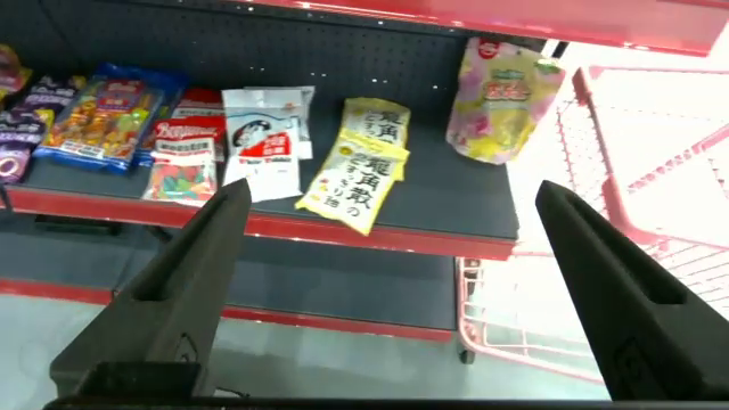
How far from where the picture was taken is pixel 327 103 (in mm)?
776

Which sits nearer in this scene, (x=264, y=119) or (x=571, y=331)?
(x=264, y=119)

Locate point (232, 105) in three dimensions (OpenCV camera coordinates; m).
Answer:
(-0.240, -0.189, 0.685)

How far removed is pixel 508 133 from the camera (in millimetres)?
680

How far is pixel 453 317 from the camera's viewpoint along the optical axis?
97.9cm

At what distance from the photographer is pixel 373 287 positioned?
39.32 inches

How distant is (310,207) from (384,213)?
0.13m

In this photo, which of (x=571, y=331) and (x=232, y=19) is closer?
(x=232, y=19)

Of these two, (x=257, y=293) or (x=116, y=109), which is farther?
(x=257, y=293)

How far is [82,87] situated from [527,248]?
3.778ft

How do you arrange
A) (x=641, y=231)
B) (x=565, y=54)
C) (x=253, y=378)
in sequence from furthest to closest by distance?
1. (x=253, y=378)
2. (x=565, y=54)
3. (x=641, y=231)

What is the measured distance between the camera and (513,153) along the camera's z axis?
0.70m

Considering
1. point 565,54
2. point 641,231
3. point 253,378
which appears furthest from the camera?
point 253,378

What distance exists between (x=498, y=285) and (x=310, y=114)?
0.74m

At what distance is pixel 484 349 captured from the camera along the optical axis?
0.93 metres

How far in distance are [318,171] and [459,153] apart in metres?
0.28

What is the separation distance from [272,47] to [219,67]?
0.420ft

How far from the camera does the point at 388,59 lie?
2.295ft

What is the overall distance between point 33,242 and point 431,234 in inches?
41.69

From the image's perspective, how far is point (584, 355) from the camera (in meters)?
1.01

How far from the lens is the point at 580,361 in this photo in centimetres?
100.9

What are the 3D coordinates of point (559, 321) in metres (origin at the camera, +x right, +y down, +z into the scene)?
(0.552, 0.319, 1.065)

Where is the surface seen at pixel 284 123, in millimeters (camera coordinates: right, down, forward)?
(-145, -154, 679)
